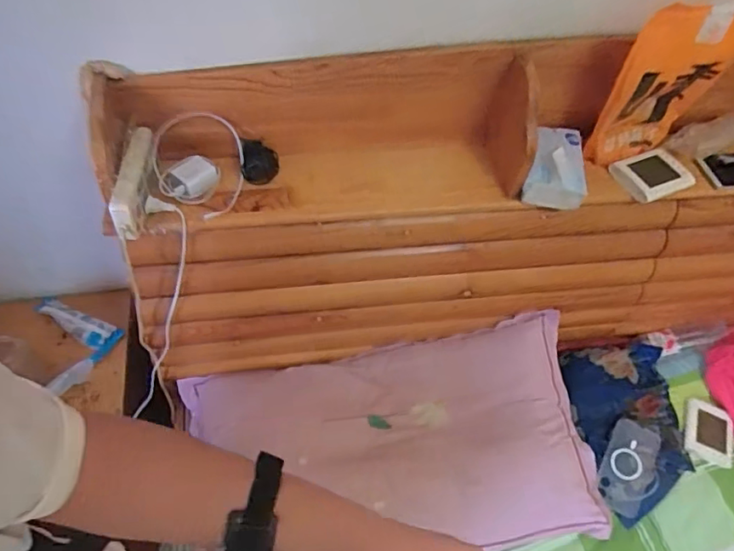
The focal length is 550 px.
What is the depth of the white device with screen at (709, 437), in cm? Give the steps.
Edge pixels: (709, 402), (709, 464)
True span ≈ 12.4 cm
Apparent span = 464 - 402 = 62 px
Distance from the camera = focal length * true span / apparent span = 550 * 12.4 / 62 = 110.0 cm
